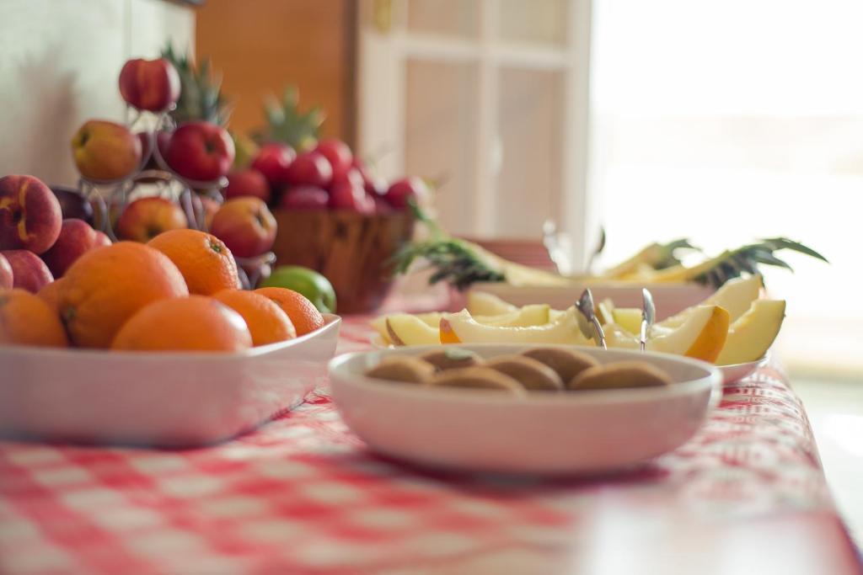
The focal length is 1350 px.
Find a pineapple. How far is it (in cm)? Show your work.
Position in the image: (196, 92)
Edge pixels: (169, 44), (218, 125)
Apparent span = √((218 - 169)² + (125 - 44)²) = 95 px
Real span ≈ 11.7 cm
Distance from the camera = focal length · real span / apparent span = 1350 · 11.7 / 95 = 166.3 cm
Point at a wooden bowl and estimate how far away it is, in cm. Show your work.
Position in the image: (345, 250)
Edge pixels: (278, 232), (392, 265)
Apparent span = √((392 - 278)² + (265 - 232)²) = 119 px
Real span ≈ 14.9 cm
Distance from the camera = focal length · real span / apparent span = 1350 · 14.9 / 119 = 169.0 cm
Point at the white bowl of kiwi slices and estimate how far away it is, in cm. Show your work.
Position in the image: (522, 406)
Edge pixels: (335, 402), (712, 406)
Apparent span = √((712 - 335)² + (406 - 402)²) = 377 px
Real span ≈ 22.8 cm
Distance from the camera = focal length · real span / apparent span = 1350 · 22.8 / 377 = 81.6 cm
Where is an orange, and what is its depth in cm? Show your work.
Position in the image: (184, 327)
Edge pixels: (120, 328), (246, 327)
Apparent span = √((246 - 120)² + (328 - 327)²) = 126 px
Real span ≈ 8.2 cm
Distance from the camera = focal length · real span / apparent span = 1350 · 8.2 / 126 = 87.9 cm
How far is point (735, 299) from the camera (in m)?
1.230
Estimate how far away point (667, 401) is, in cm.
81.0
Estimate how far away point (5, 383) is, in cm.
85.8
